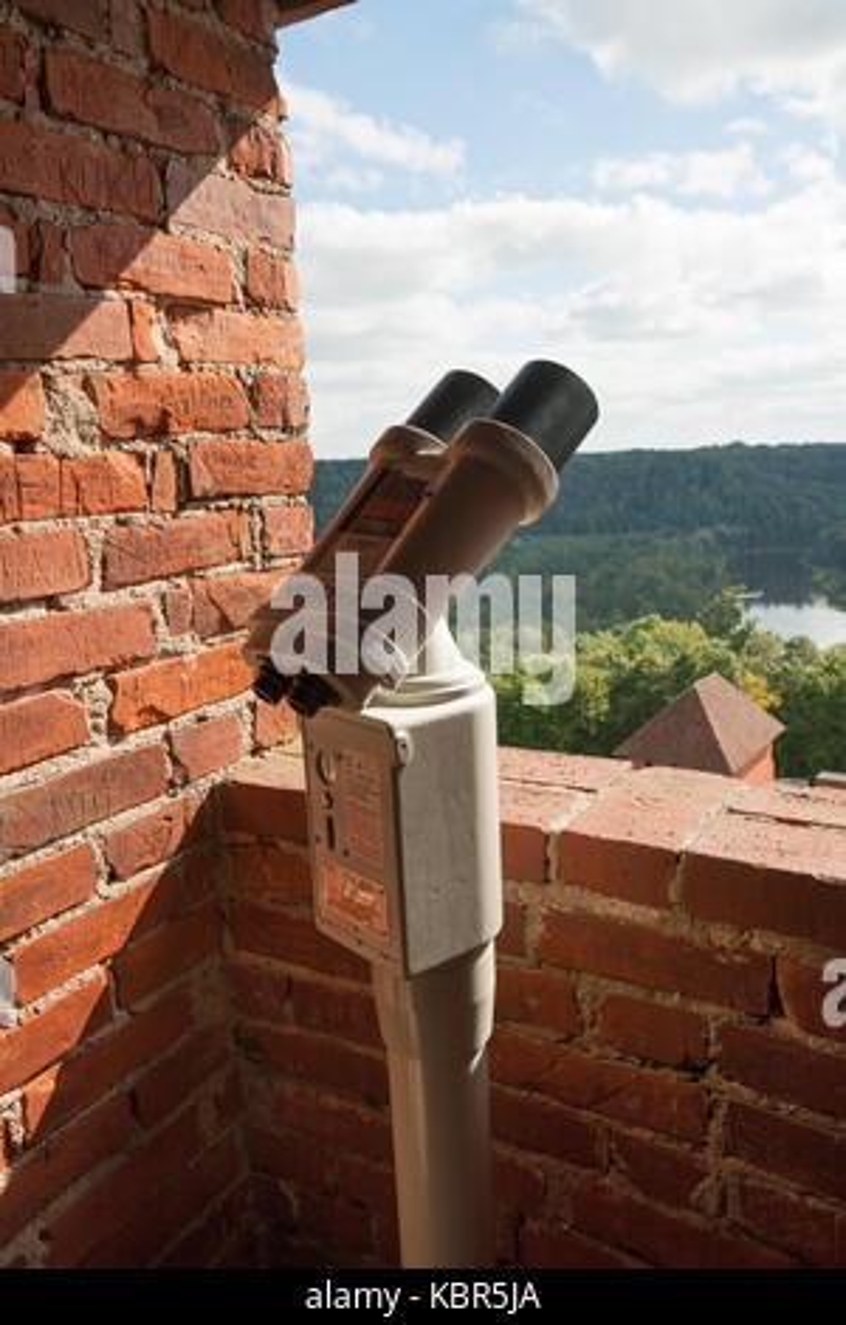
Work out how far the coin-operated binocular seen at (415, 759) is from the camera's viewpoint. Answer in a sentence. The distance from the camera to the coin-operated binocular seen at (415, 759) is 1.23 metres.
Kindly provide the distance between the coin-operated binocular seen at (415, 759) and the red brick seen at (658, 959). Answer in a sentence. Measured in 3D, the distance from the coin-operated binocular seen at (415, 759) to the red brick seen at (658, 959) is 0.51 metres.
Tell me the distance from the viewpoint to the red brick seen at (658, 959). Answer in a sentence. In this image, the depth of the red brick seen at (658, 959) is roughly 1.55 metres.
